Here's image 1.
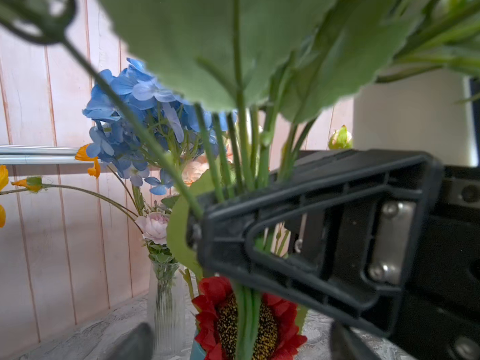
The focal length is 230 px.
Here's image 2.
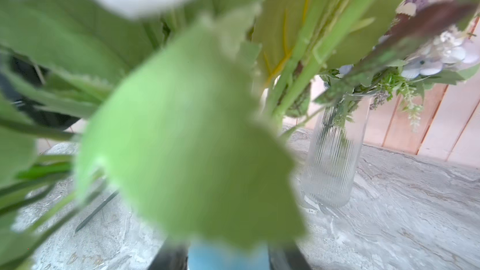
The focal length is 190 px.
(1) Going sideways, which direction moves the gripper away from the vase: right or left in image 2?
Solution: left
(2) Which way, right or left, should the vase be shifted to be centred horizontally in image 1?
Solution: right
